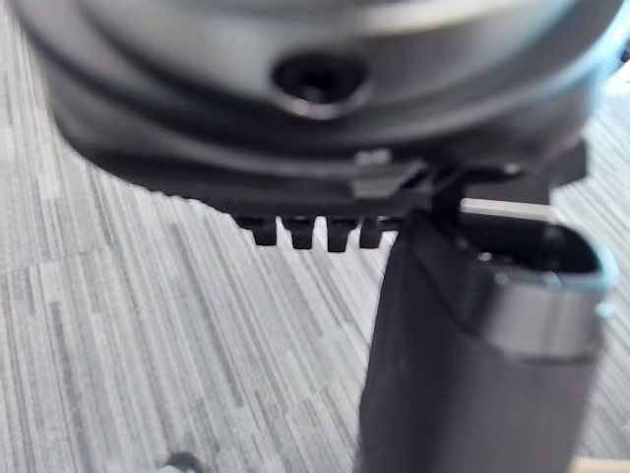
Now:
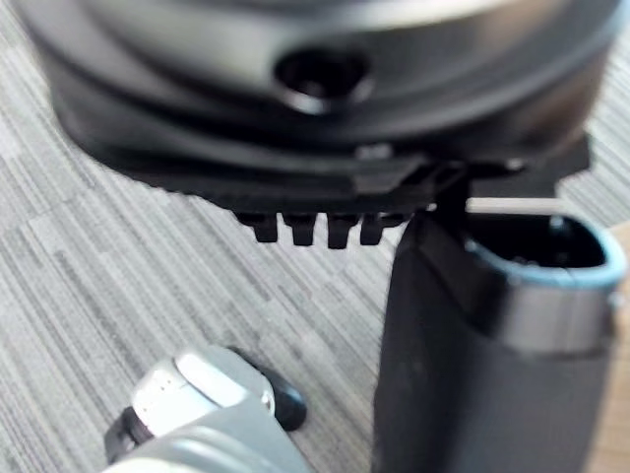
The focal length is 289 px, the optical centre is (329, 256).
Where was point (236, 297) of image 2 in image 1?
[209, 394]
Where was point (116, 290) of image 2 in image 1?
[94, 357]
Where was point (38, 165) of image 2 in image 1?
[70, 211]
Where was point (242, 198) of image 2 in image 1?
on the gripper
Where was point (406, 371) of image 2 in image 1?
on the gripper
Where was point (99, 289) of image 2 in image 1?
[78, 352]
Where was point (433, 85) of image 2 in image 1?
moved
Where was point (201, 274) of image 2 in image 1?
[182, 359]
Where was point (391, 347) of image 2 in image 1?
on the gripper
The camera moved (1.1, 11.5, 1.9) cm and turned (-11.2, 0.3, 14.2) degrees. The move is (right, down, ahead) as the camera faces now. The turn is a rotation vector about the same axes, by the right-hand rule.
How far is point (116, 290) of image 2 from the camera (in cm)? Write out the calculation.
Match in image 1: (94, 357)
Lens distortion: small
Without the rotation = (94, 357) rotated by (11.2, -0.3, -14.2) degrees = (130, 348)
Disparity in y = 348 - 290 = 58 px
Pixels from centre = 348 - 256 = 92 px
Depth = (focal length · move down - pixels from centre · move ahead) / disparity = (289 · 11.5 - 92 · 1.9) / 58 = (3323.5 - 174.8) / 58 = 3148.7 / 58 = 54.3 cm
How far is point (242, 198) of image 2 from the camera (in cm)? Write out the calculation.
Match in image 1: it moves with the camera, so can't triangulate
Estimated depth ≈ 5.8 cm
